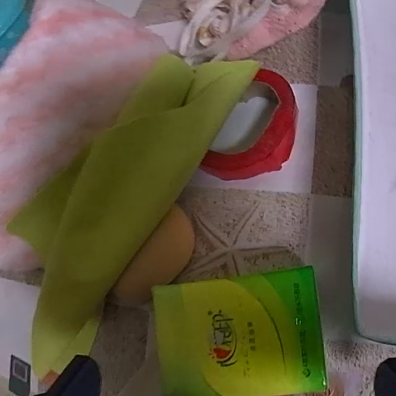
Query: camera to the tan sponge @ (162, 258) distance pls
Report lengths in cm. No need to be exact.
Result: About 14 centimetres.
Query: Is the pink cloth @ (34, 130) more distant from the camera than 30 centimetres?
Result: Nope.
Query: Which sits closer to the camera, pixel (258, 365) or the lime cloth @ (128, 179), in this frame?
Result: Pixel (258, 365).
Query: Tell me the distance from the viewpoint to pixel (27, 339). Report lengths in cm. No need to be exact.
Result: About 17 centimetres.
Query: what is distance of pixel (114, 88) to the camera
Report lengths in cm. No need to be exact.
Result: About 14 centimetres.
Query: Say the depth of pixel (268, 37). Report lengths in cm. No need to be exact.
Result: About 16 centimetres.
Query: how far the tan sponge @ (162, 258) from the lime cloth @ (128, 179)
Report lengths in cm. No need to be exact.
Result: About 4 centimetres.
